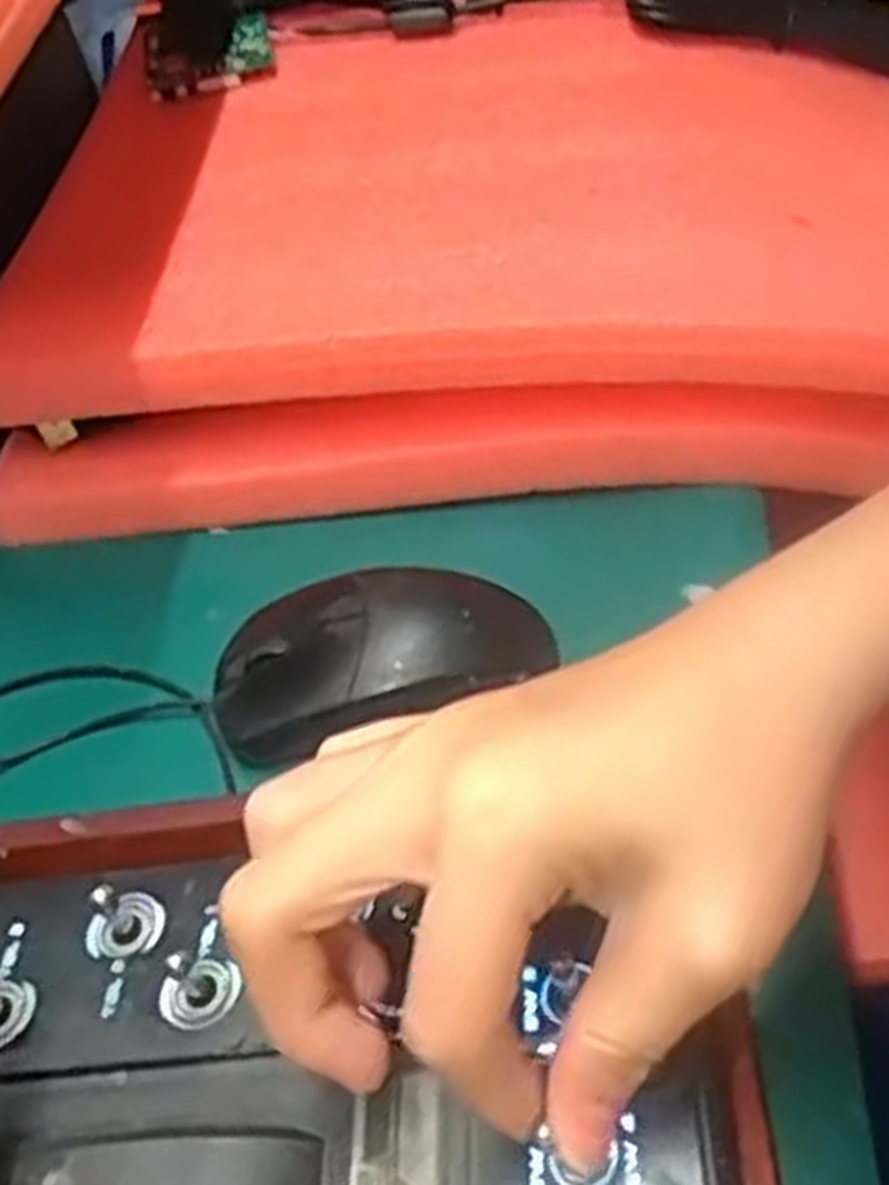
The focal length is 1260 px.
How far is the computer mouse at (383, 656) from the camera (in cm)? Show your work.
Opposite edges: (214, 720), (529, 603)
Actual span ≈ 11.4 cm
Span in pixels = √((529 − 214)² + (720 − 603)²) = 336 px
Depth = focal length × actual span / span in pixels = 1260 × 11.4 / 336 = 42.8 cm
